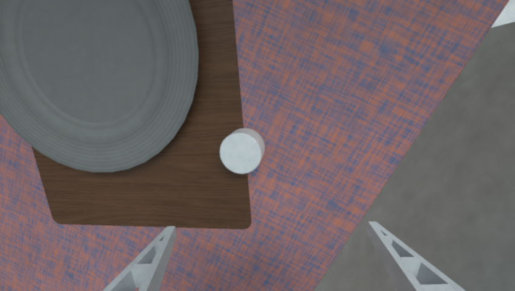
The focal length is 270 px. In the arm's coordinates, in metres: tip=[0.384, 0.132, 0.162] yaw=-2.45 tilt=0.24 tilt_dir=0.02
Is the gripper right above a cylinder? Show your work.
Cylinder: pixel (242, 151)
Spot straight below the gripper: (286, 159)
Gap right in the image ≈ -0.038 m
Gap up in the image ≈ 0.015 m
Image right, in the arm's axes = (cos(yaw), sin(yaw)) = (cos(-2.45), sin(-2.45)) = (-0.770, -0.638)
Image up, in the arm's axes = (-sin(yaw), cos(yaw)) = (0.638, -0.770)
Move = gap right × image right + gap up × image up = -0.038 × (-0.770, -0.638) + 0.015 × (0.638, -0.770) = (0.039, 0.013) m
New position = tip + move = (0.384, 0.132) + (0.039, 0.013) = (0.423, 0.145) m
Length of the move = √(0.039² + 0.013²) = 0.041 m
Lined up (within 0.02 m)? 0.041 ≥ 0.02, so no
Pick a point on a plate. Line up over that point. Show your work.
Plate: pixel (97, 77)
Spot straight below the gripper: (286, 159)
Gap right in the image ≈ -0.193 m
Gap up in the image ≈ 0.082 m
Image right, in the arm's axes = (cos(yaw), sin(yaw)) = (cos(-2.45), sin(-2.45)) = (-0.770, -0.638)
Image up, in the arm's axes = (-sin(yaw), cos(yaw)) = (0.638, -0.770)
Move = gap right × image right + gap up × image up = -0.193 × (-0.770, -0.638) + 0.082 × (0.638, -0.770) = (0.201, 0.060) m
New position = tip + move = (0.384, 0.132) + (0.201, 0.060) = (0.585, 0.192) m
Length of the move = √(0.201² + 0.060²) = 0.210 m
Lined up to begin with (within 0.02 m)? 0.210 ≥ 0.02, so no
